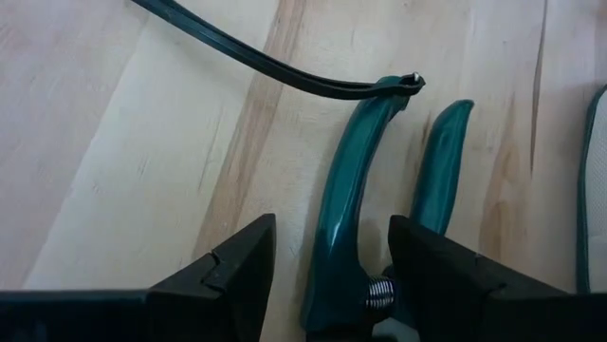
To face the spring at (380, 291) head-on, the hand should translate 15 mm right and 16 mm down.
